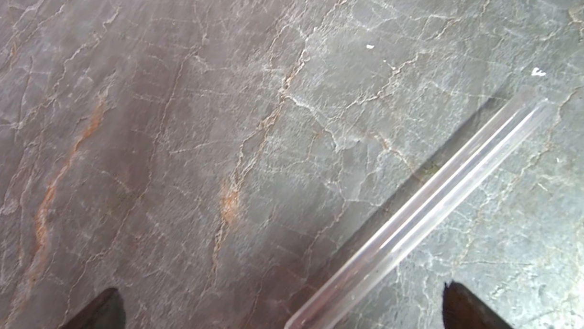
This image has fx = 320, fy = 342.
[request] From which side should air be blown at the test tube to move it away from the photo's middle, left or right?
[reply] left
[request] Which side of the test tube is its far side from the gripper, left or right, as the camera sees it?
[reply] right
